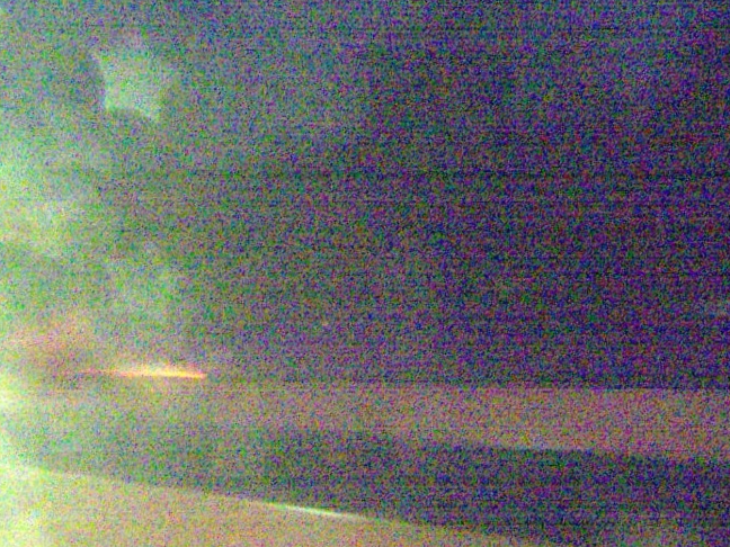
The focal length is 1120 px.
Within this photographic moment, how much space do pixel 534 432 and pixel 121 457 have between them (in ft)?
12.9

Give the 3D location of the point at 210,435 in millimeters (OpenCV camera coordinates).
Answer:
(-1042, 1080, 7759)

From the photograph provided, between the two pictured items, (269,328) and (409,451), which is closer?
(409,451)

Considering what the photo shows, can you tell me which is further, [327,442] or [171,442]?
[171,442]

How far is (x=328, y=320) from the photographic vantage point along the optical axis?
47.1m

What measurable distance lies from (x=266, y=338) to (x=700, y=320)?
25.9 metres

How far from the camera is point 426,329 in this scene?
136ft

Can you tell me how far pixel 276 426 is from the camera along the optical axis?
7303 mm

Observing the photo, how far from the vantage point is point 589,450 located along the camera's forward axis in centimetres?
550

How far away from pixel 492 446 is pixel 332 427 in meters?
1.30

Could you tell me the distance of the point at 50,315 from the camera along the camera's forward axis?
6860cm

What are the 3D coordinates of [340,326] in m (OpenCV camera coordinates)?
(-0.94, 2.19, 47.12)

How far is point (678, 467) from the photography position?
5108mm

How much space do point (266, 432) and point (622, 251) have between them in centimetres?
308

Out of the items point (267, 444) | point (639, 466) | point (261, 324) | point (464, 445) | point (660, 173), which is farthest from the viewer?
point (261, 324)

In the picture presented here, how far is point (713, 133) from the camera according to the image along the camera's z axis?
125ft

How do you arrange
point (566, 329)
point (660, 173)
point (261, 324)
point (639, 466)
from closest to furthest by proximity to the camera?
point (639, 466)
point (660, 173)
point (566, 329)
point (261, 324)

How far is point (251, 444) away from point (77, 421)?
2.21m

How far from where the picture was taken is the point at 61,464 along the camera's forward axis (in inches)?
358

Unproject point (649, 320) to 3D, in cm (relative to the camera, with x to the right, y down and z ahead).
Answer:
(855, 136, 3299)

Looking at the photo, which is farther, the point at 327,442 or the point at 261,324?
the point at 261,324

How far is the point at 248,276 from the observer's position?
4860 centimetres

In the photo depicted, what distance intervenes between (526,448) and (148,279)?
56.3 meters
